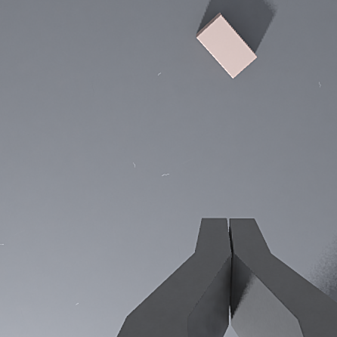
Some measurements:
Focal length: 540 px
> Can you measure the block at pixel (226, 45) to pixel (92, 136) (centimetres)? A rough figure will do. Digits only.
13
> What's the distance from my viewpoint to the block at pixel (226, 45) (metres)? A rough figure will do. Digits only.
0.40
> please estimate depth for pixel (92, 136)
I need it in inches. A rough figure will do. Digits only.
18
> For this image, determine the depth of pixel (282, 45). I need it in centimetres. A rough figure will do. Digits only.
41
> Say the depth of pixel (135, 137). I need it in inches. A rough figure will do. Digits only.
18
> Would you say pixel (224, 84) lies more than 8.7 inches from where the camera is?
Yes
